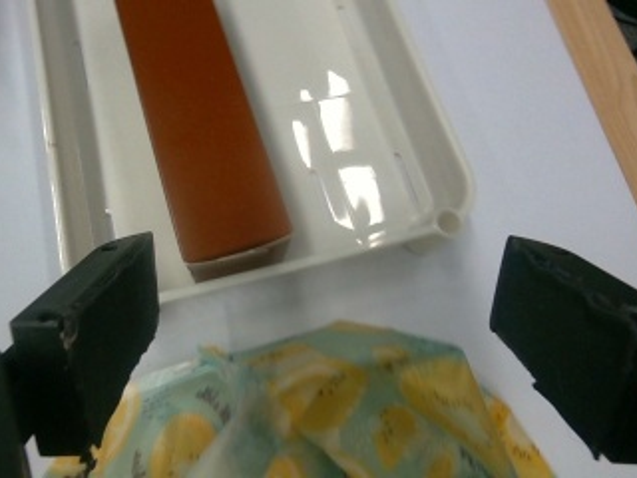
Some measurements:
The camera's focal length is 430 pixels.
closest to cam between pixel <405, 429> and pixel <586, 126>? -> pixel <405, 429>
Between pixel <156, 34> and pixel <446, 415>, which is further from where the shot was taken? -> pixel <156, 34>
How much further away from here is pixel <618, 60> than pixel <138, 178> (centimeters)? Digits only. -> 13.2
